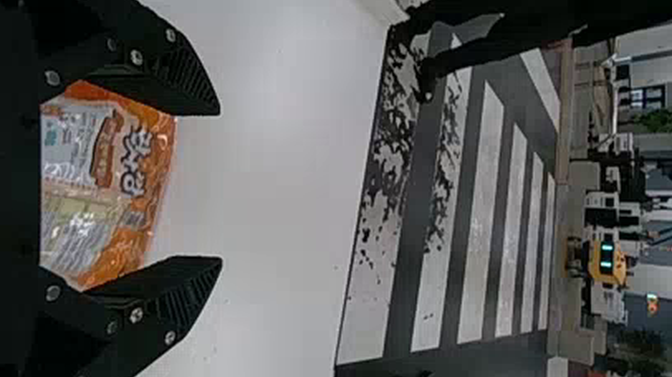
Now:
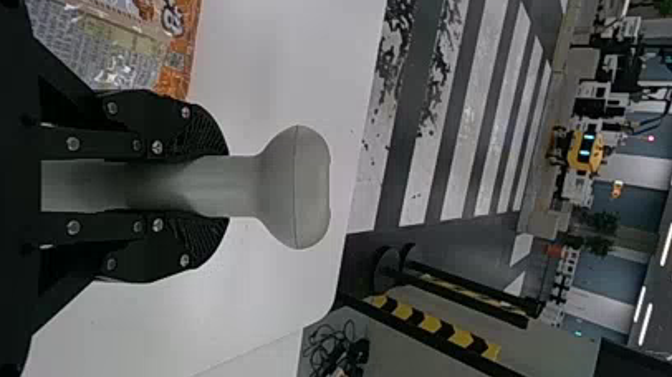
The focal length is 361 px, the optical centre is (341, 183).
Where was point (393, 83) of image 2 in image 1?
[396, 201]
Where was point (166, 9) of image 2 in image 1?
[127, 174]
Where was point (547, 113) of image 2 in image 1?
[558, 224]
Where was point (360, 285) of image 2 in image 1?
out of view
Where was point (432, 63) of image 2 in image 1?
[435, 180]
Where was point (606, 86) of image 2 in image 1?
[614, 196]
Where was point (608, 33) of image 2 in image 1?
[604, 148]
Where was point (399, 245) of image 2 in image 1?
[413, 374]
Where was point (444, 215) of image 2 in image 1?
[461, 337]
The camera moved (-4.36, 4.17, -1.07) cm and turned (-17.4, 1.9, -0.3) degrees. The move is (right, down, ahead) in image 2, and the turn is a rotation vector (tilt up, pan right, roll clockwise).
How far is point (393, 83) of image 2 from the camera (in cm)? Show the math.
Same point in image 1: (396, 201)
Lens distortion: small
Corrected for the turn = (396, 201) rotated by (17.4, -1.9, 0.3) degrees = (385, 90)
Disparity in x = 385 - 393 = -8 px, too small to triangulate
Depth by eye: about 203.1 cm
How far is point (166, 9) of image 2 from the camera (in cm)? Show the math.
Same point in image 1: (127, 174)
Lens distortion: small
Corrected for the turn = (127, 174) rotated by (17.4, -1.9, 0.3) degrees = (98, 57)
Disparity in x = 98 - 166 = -68 px
Pixels from centre = 98 - 341 = -243 px
Depth = (focal length * move right - pixels from centre * move ahead) / disparity = (361 * (-4.36) - (-243) * (-1.07)) / (-68) = (-1573.96 - 260.01) / (-68) = -1833.97 / (-68) = 27.0 cm
